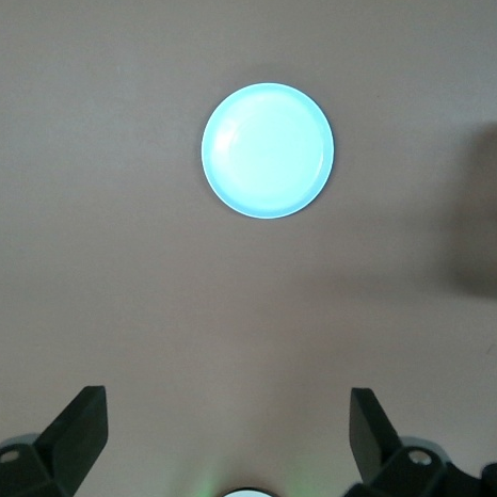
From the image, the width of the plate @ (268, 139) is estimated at 18.5 centimeters.
